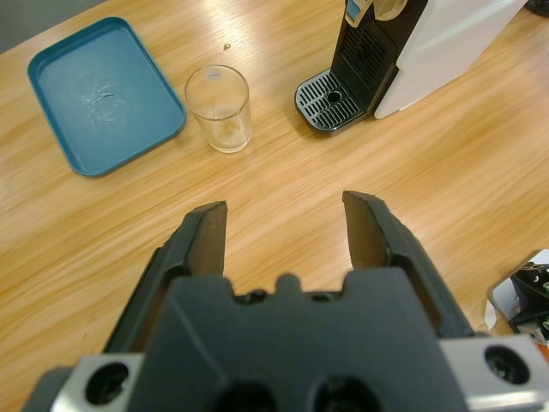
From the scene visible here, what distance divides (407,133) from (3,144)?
0.586 meters

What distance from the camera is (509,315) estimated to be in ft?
1.031

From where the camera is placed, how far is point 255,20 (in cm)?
40.5

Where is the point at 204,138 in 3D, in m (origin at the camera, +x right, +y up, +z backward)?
(-0.107, 0.119, -0.361)

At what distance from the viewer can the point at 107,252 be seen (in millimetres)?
325

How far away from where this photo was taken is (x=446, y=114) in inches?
14.82

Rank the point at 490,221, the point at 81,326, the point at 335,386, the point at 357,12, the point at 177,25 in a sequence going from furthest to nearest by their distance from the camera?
1. the point at 177,25
2. the point at 490,221
3. the point at 81,326
4. the point at 357,12
5. the point at 335,386

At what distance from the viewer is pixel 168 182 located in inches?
13.64

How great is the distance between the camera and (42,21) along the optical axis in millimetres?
1326

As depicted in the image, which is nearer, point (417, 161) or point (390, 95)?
point (390, 95)

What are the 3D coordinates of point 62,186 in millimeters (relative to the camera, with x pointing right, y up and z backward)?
(-296, 49, -342)

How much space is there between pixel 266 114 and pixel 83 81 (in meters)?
0.279

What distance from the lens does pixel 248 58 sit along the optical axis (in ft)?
1.276

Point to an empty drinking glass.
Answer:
[220,108]

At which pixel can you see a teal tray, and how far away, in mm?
[104, 95], 370 mm

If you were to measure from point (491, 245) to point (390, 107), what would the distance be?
228mm

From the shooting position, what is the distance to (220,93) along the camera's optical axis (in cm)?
33.6

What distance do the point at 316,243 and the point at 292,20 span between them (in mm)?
360

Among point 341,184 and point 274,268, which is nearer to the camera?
point 274,268
